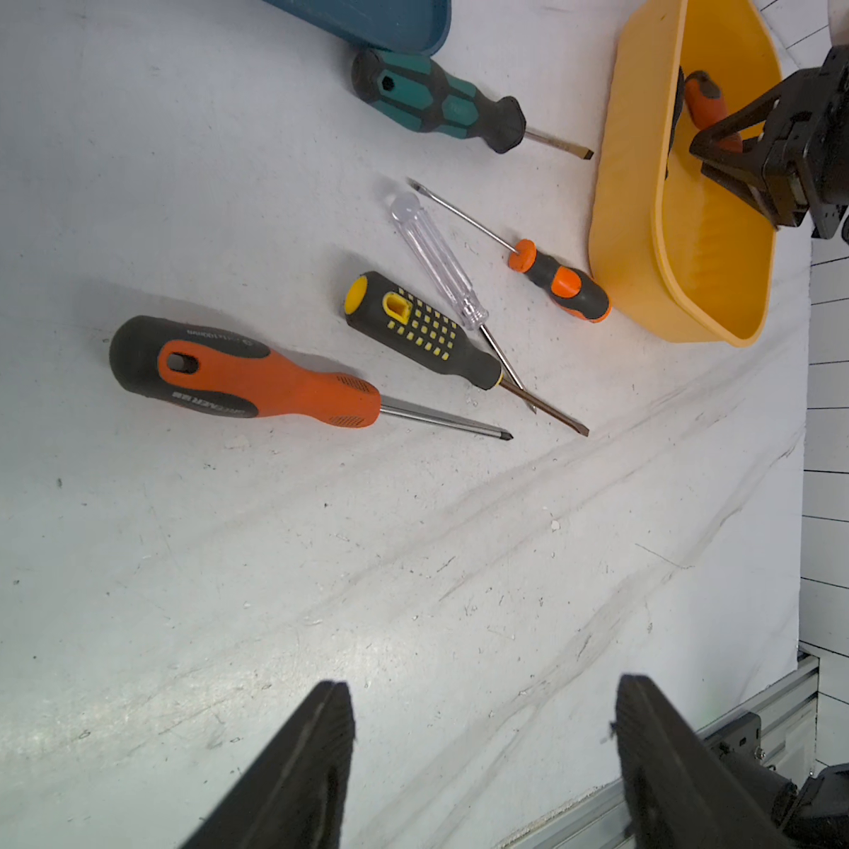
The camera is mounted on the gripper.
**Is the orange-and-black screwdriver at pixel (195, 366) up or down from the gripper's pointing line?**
up

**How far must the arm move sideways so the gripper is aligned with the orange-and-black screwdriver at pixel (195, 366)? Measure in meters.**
left 0.098m

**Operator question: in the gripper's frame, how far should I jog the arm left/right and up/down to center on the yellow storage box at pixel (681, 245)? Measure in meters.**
right 0.180m; up 0.033m

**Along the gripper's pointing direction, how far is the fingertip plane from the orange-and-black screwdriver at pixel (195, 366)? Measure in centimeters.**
approx. 9.8cm

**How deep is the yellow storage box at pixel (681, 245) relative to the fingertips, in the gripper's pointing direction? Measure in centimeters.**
approx. 36.7cm

